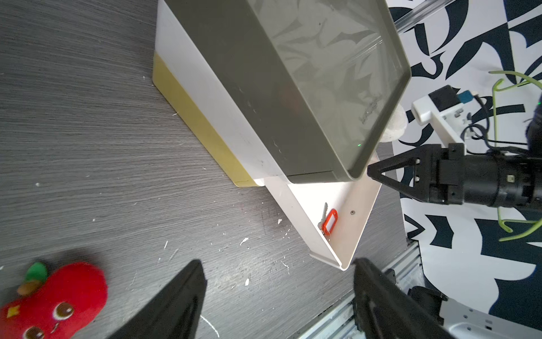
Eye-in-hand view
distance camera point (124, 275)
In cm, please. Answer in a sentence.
In this image, the depth of point (124, 275) is roughly 22.2 cm.

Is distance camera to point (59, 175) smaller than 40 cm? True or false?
True

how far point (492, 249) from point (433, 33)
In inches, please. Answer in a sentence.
The 3D distance between point (492, 249) and point (433, 33) comes to 25.8 in.

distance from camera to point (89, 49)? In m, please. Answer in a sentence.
From the viewpoint of this photo, point (89, 49) is 0.227 m away.

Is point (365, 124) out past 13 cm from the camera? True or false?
True

